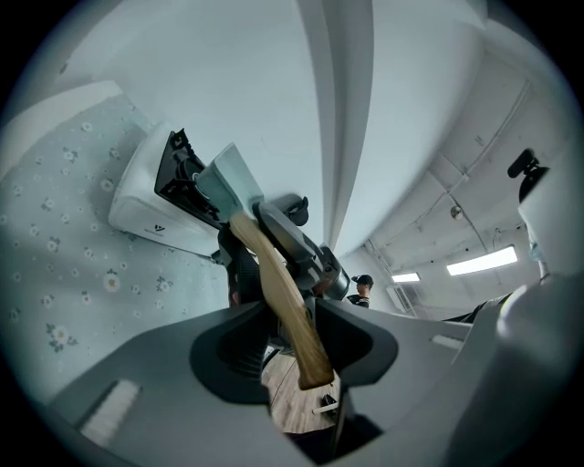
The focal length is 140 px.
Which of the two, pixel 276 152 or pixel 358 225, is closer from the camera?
pixel 276 152

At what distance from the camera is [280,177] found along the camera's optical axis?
72.8 centimetres

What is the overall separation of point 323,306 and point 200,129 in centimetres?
59.3

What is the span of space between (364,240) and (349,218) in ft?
8.680

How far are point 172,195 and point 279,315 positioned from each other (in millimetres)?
196

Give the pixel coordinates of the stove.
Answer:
(147,209)

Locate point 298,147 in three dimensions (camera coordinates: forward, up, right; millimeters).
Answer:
(612, 422, 39)

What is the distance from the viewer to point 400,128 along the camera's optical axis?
546 millimetres

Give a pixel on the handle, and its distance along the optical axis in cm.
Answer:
(283, 293), 8.6 cm

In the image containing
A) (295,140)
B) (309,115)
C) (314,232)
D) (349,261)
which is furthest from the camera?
(349,261)

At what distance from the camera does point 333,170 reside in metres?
0.867

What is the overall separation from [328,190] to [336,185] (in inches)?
3.21

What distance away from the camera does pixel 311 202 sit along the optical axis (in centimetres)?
109.3

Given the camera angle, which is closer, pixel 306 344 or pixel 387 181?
pixel 306 344

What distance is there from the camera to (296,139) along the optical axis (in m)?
0.568

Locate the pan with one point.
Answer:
[223,180]

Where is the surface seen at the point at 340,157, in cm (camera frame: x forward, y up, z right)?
(78.2, 48.2, 31.7)

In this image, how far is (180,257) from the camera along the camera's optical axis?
206 mm

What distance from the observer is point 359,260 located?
417.2 centimetres

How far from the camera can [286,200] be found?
3.023 ft
